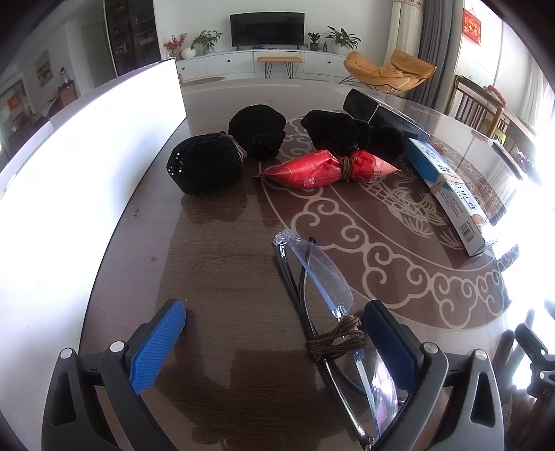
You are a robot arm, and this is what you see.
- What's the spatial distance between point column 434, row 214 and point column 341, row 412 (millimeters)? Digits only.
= 182
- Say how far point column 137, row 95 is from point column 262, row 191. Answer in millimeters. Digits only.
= 166
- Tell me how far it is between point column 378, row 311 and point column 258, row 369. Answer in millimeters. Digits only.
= 69
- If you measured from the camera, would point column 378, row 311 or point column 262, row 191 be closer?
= point column 378, row 311
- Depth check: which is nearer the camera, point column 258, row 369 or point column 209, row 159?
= point column 258, row 369
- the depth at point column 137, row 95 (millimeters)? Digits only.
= 144
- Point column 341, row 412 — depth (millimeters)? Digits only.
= 82
